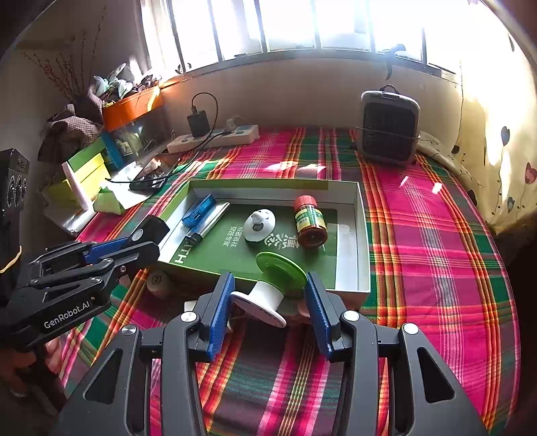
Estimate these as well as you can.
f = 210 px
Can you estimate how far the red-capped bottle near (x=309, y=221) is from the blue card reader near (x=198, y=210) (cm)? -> 14.7 centimetres
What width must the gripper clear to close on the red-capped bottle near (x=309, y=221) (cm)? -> 3.0 centimetres
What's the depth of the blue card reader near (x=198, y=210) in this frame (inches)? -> 10.4 inches
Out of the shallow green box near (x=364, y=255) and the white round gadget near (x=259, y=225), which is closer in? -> the shallow green box
